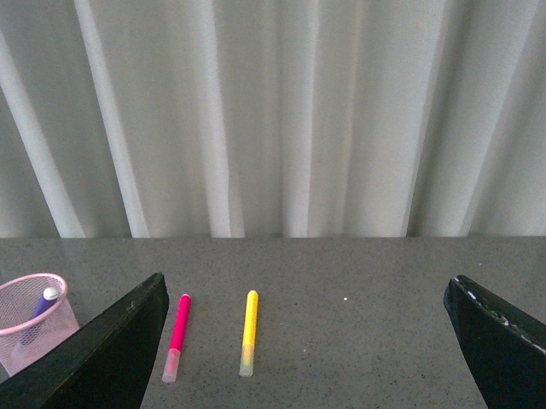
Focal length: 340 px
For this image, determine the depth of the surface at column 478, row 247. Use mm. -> 611
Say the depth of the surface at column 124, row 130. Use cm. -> 54.2
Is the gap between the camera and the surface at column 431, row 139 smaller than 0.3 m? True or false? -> False
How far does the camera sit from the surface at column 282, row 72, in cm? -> 53.7
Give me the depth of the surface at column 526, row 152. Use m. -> 0.583
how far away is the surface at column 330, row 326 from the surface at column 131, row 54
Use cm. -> 48.2
